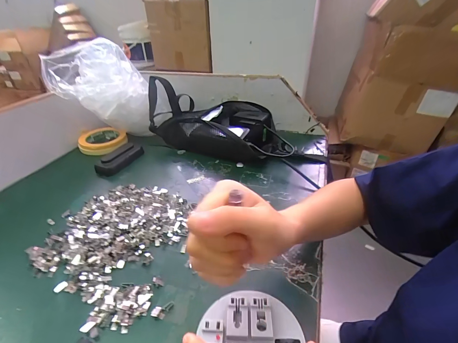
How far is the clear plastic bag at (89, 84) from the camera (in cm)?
55.6
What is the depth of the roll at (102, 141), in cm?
61.5
